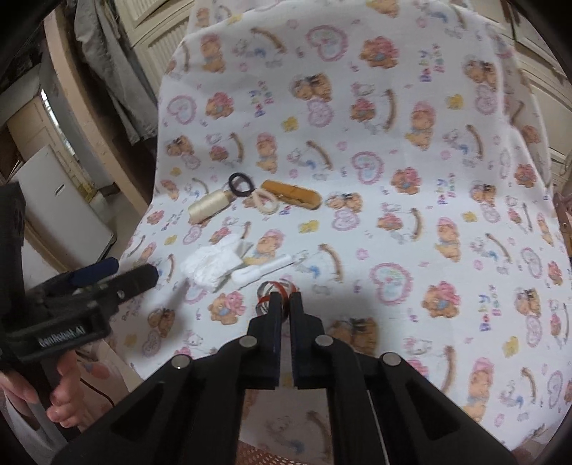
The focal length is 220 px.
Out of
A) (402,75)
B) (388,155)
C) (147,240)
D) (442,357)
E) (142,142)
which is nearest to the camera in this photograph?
(442,357)

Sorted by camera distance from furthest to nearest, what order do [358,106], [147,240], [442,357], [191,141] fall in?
[147,240] → [191,141] → [358,106] → [442,357]

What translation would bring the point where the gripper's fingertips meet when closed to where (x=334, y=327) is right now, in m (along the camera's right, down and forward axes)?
(0.032, 0.022, 0.008)

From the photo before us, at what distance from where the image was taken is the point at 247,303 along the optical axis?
166mm

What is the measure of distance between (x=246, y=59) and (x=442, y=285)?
0.254 metres

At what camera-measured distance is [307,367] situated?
66 mm

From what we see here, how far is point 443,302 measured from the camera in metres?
0.123

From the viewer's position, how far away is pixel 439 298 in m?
0.125

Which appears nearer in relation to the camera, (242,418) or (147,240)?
(242,418)

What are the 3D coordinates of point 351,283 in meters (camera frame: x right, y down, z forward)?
(0.049, 0.031, 0.155)

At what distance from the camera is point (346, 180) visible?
0.219m

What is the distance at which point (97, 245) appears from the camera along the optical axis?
0.999m

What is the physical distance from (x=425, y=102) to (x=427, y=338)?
0.620 feet

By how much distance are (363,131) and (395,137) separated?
31mm

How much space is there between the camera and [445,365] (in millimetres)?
96

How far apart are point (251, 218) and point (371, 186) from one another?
5.14 inches

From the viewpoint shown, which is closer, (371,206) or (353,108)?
(353,108)

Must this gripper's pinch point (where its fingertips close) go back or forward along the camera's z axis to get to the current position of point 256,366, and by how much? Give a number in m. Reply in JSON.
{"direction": "back", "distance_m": 0.062}

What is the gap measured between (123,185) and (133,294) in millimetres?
485

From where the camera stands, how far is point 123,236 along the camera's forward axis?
1141mm

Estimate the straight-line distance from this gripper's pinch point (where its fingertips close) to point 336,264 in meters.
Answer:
0.059

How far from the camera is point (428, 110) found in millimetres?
137

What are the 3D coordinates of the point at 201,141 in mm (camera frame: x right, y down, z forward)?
(-95, -116, 221)

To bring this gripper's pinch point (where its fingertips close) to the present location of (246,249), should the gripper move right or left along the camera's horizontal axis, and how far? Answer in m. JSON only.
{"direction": "left", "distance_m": 0.037}

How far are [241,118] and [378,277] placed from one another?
0.201 metres

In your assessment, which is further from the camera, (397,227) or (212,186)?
(212,186)

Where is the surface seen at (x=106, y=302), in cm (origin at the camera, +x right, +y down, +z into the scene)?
(-10.0, 3.4, 8.9)
